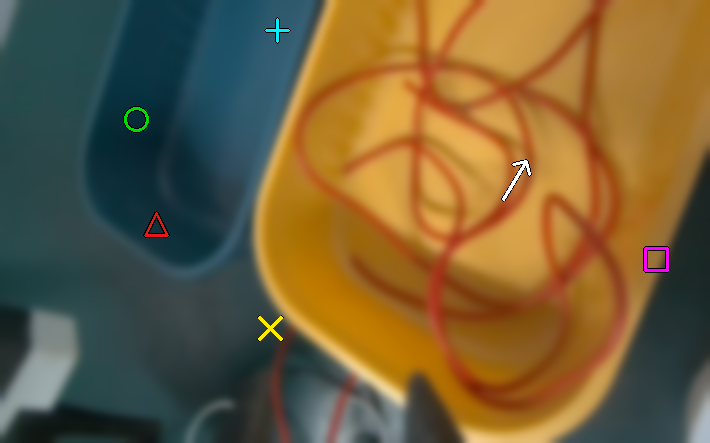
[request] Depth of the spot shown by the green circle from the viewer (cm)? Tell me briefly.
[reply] It's about 31.2 centimetres away.
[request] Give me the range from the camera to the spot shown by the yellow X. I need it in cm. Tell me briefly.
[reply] 29.4 centimetres or so.
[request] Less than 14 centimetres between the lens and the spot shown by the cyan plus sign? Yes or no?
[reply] no
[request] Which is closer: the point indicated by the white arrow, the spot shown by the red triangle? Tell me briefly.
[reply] Closer: the point indicated by the white arrow
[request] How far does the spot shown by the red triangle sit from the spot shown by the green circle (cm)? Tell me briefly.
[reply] It's about 8.2 centimetres.
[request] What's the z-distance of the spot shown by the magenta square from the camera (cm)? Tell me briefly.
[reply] I'd say 14.6 centimetres.
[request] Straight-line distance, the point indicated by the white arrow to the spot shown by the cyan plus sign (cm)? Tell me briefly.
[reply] Just about 19.2 centimetres.
